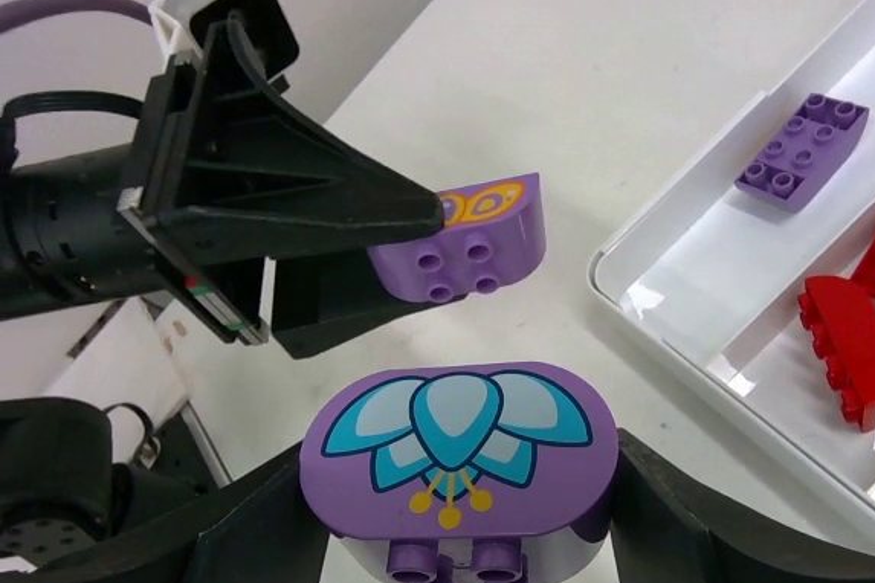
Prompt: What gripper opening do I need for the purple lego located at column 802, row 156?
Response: Around 3.5 centimetres across.

